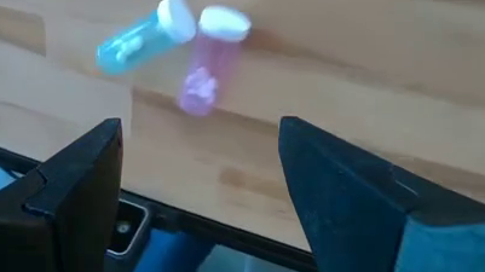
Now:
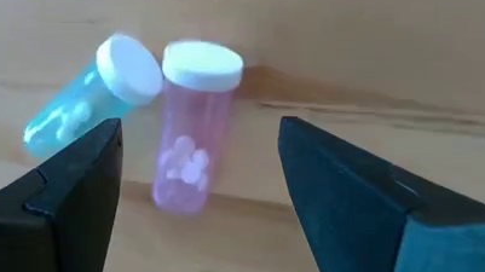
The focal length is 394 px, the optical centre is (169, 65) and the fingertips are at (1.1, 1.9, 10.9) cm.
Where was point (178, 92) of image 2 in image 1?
[205, 38]
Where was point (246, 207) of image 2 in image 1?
[238, 119]
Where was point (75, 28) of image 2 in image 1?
out of view
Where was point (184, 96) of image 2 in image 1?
[209, 41]
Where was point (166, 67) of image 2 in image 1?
[201, 22]
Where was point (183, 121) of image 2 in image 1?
[205, 57]
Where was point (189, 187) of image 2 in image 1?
[201, 100]
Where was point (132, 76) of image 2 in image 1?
[179, 24]
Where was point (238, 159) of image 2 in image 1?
[237, 87]
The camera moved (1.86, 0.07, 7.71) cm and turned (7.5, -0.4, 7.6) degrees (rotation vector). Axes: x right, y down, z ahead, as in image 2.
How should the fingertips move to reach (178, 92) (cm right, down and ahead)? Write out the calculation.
In image 1: (205, 38)
Lens distortion: small
Corrected for the turn = (205, 38) rotated by (-7.5, 0.4, -7.6) degrees = (207, 85)
Parallax in x = 207 - 178 = 29 px
Pixels from centre = 207 - 169 = 38 px
Depth = (focal length × move right - pixels from centre × move ahead) / parallax = (394 × 1.86 - 38 × 7.71) / 29 = (732.84 - 292.98) / 29 = 439.86 / 29 = 15.2 cm
Right of the camera = (x - centre x) × depth / focal length = (178 - 169) × 15.2 / 394 = 0.3 cm
Down from the camera = (y - centre y) × depth / focal length = (92 - 65) × 15.2 / 394 = 1.0 cm
From the fingertips = (right, down, depth) - fingertips = (0.3, 1.0, 15.2) - (1.1, 1.9, 10.9) = (-0.8, -0.9, 4.3) cm
If I closed now, would that point be between the fingertips? no
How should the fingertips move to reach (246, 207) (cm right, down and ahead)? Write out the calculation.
In image 1: (238, 119)
Lens distortion: small
Corrected for the turn = (238, 119) rotated by (-7.5, 0.4, -7.6) degrees = (253, 163)
Parallax in y = 163 - 207 = -44 px
Pixels from centre = 163 - 65 = 98 px
Depth = (focal length × move down - pixels from centre × move ahead) / parallax = (394 × 0.07 - 98 × 7.71) / (-44) = (27.58 - 755.58) / (-44) = -728 / (-44) = 16.5 cm
Right of the camera = (x - centre x) × depth / focal length = (246 - 169) × 16.5 / 394 = 3.2 cm
Down from the camera = (y - centre y) × depth / focal length = (207 - 65) × 16.5 / 394 = 5.9 cm
From the fingertips = (right, down, depth) - fingertips = (3.2, 5.9, 16.5) - (1.1, 1.9, 10.9) = (2.1, 4.0, 5.6) cm
If I closed now, would that point be between the fingertips? no
